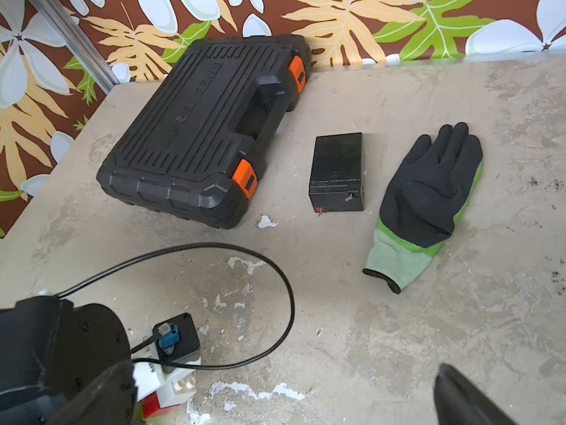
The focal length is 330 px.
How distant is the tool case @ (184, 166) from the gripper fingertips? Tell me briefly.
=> Something like 43.5 cm.
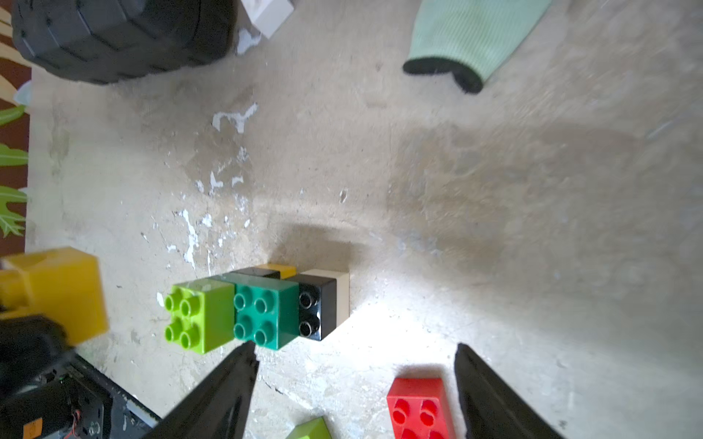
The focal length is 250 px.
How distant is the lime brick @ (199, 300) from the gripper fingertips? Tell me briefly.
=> Something like 9.0 cm.
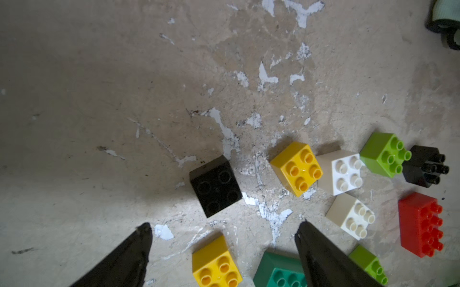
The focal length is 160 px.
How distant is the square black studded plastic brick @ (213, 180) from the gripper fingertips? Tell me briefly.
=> Something like 3.5 cm.
